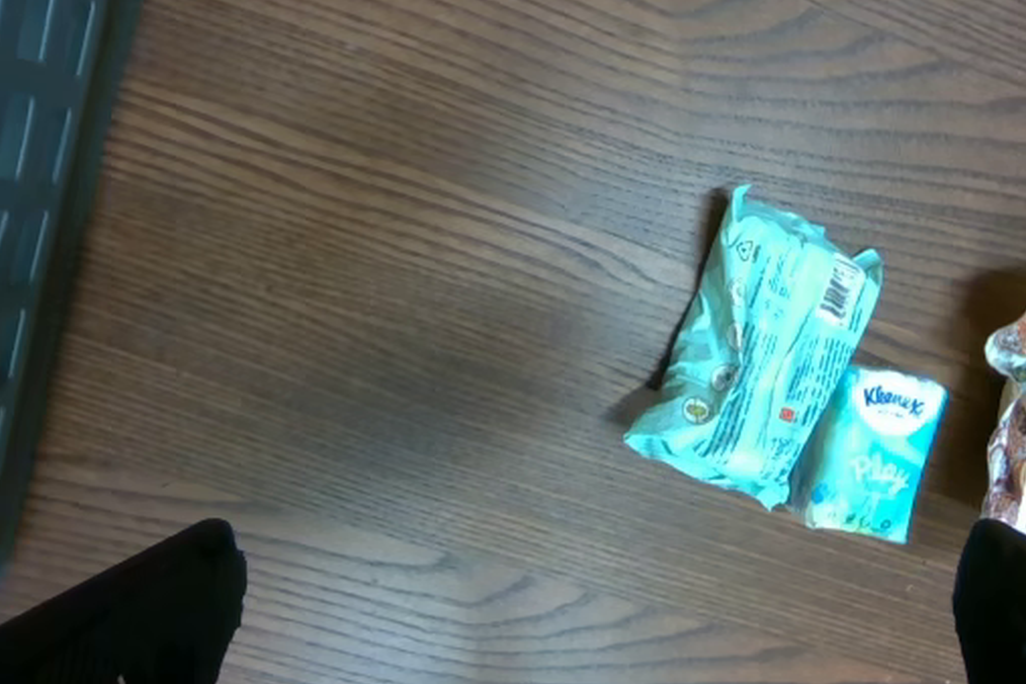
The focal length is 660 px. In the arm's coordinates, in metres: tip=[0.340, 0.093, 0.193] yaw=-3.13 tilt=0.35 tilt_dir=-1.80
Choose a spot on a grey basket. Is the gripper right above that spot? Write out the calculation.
Grey basket: at (19, 65)
Spot straight below the gripper: (525, 349)
Offset right in the picture ≈ -0.150 m
Offset up in the picture ≈ 0.097 m
Picture right, in the arm's axes = (cos(yaw), sin(yaw)) = (cos(-3.13), sin(-3.13)) = (-1.000, -0.012)
Picture up, in the arm's axes = (-sin(yaw), cos(yaw)) = (0.012, -1.000)
Move = offset right · picture right + offset up · picture up = -0.150 · (-1.000, -0.012) + 0.097 · (0.012, -1.000) = (0.151, -0.095) m
New position = tip + move = (0.340, 0.093) + (0.151, -0.095) = (0.491, -0.002) m
Length of the move = √(0.151² + (-0.095)²) = 0.178 m
Lined up (within 0.02 m)? 0.178 ≥ 0.02, so no
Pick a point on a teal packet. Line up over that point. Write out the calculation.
Teal packet: at (778, 314)
Spot straight below the gripper: (525, 349)
Offset right in the picture ≈ 0.104 m
Offset up in the picture ≈ 0.019 m
Picture right, in the arm's axes = (cos(yaw), sin(yaw)) = (cos(-3.13), sin(-3.13)) = (-1.000, -0.012)
Picture up, in the arm's axes = (-sin(yaw), cos(yaw)) = (0.012, -1.000)
Move = offset right · picture right + offset up · picture up = 0.104 · (-1.000, -0.012) + 0.019 · (0.012, -1.000) = (-0.104, -0.020) m
New position = tip + move = (0.340, 0.093) + (-0.104, -0.020) = (0.236, 0.073) m
Length of the move = √((-0.104)² + (-0.020)²) = 0.106 m
Lined up before moving (within 0.02 m)? 0.106 ≥ 0.02, so no
